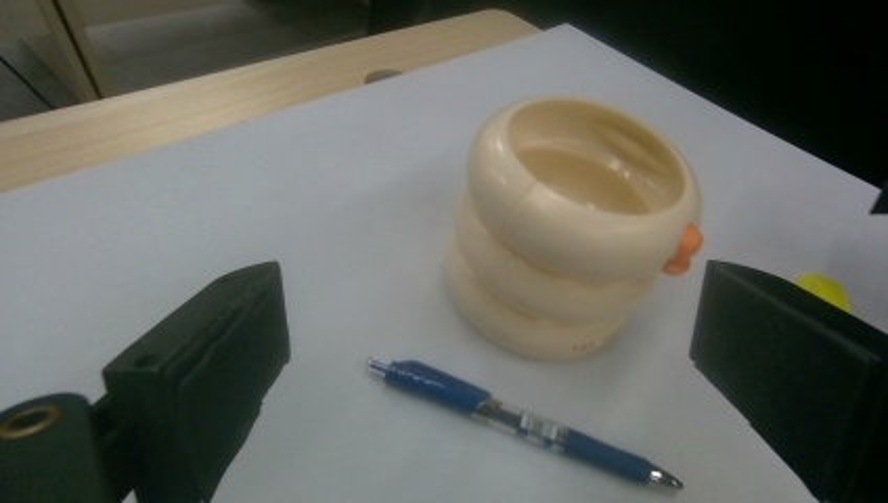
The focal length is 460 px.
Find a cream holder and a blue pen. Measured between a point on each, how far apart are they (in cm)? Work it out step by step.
Cream holder: at (579, 216), depth ≈ 16.6 cm
Blue pen: at (411, 376), depth ≈ 20.9 cm
Gap in the image plane ≈ 9.5 cm
Depth gap = 20.9 - 16.6 = 4.3 cm
Total distance = √(gap in the image plane² + depth gap²) = √(9.5² + 4.3²) = 10.4 cm
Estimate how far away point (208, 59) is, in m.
1.518
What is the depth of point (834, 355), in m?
0.064
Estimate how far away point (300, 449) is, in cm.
18.9
